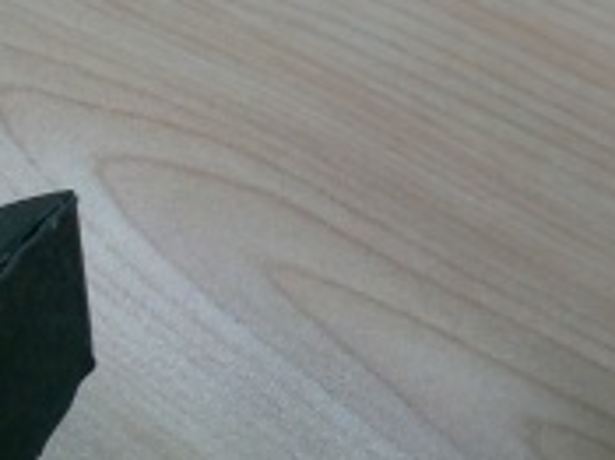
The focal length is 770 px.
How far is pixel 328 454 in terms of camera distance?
0.118 m

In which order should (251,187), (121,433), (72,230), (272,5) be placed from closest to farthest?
1. (72,230)
2. (121,433)
3. (251,187)
4. (272,5)

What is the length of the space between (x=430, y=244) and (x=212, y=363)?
43mm

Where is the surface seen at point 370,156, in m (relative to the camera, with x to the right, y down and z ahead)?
(0.012, -0.014, 0.145)

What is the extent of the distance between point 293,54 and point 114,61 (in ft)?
0.120

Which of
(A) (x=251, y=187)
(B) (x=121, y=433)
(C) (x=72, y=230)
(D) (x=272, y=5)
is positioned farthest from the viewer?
(D) (x=272, y=5)

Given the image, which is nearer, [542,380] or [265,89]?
[542,380]

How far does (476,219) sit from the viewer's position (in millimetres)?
138

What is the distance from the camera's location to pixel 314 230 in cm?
13.8

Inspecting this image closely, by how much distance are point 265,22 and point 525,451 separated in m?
0.100

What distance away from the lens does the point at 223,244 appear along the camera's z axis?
136 millimetres

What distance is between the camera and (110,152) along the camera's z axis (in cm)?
14.6

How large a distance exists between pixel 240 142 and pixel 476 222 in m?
0.047

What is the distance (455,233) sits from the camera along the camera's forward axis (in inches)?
5.38

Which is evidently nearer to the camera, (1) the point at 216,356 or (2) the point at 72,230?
(2) the point at 72,230

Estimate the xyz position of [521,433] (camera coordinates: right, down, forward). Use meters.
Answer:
(0.034, 0.032, 0.119)

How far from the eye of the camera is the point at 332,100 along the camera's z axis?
15.2 cm

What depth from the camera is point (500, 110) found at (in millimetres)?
150

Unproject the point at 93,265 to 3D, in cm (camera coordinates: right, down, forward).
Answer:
(-3.6, 0.6, 13.5)

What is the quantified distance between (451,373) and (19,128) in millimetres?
93

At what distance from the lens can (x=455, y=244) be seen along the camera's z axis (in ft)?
0.445

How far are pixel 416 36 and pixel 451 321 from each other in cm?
6.5

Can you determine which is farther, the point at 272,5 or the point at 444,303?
the point at 272,5
